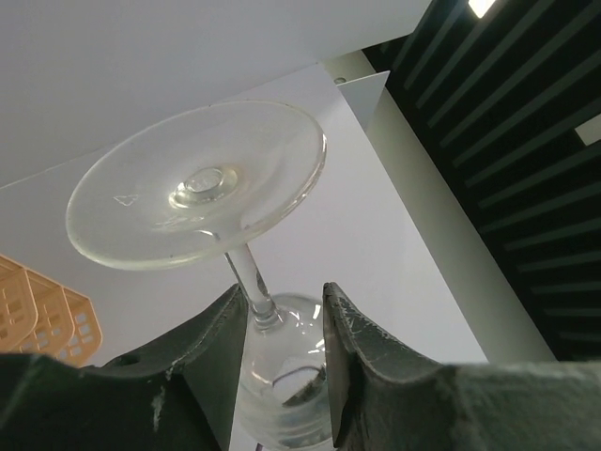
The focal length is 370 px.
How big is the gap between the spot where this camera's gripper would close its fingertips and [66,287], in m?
0.514

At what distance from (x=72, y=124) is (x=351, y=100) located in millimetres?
794

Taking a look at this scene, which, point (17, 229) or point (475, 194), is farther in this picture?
point (475, 194)

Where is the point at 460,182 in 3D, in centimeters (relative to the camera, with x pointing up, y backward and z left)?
(28.7, -227.2, -97.0)

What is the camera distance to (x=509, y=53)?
1.674m

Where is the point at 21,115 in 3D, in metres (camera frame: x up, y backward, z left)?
(0.184, -0.586, 0.461)

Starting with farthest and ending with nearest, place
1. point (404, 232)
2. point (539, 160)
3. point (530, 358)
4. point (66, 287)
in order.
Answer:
point (530, 358) → point (539, 160) → point (404, 232) → point (66, 287)

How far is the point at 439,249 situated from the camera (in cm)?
217.0

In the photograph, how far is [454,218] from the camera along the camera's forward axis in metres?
2.251

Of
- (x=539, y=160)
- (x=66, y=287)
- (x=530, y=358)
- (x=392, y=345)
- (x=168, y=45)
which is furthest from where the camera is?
(x=530, y=358)

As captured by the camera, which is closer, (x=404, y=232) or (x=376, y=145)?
(x=404, y=232)

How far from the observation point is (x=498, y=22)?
166.1 cm

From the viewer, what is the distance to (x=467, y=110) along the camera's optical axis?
79.35 inches

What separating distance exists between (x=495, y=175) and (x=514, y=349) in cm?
99.9

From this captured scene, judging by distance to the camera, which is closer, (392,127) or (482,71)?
(482,71)

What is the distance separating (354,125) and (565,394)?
2.845 feet

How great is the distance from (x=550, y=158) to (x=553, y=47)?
482 millimetres

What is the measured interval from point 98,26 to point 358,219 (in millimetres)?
573

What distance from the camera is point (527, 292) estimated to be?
211.7cm

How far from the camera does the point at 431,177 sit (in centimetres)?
231.0

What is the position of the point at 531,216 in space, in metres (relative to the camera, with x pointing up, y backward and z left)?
(0.064, -1.907, -1.195)

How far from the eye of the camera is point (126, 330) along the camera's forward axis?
2.211 feet

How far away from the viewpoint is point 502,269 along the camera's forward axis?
2.222 metres

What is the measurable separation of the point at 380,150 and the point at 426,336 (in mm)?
1710

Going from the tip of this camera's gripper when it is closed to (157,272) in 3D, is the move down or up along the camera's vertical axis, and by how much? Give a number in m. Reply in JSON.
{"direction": "down", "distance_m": 0.061}

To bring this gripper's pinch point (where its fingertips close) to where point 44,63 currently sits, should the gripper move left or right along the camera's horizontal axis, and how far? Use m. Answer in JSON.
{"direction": "left", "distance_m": 0.373}

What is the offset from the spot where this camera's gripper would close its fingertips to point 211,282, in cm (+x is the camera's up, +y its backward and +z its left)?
(-8.1, -57.3, 17.6)
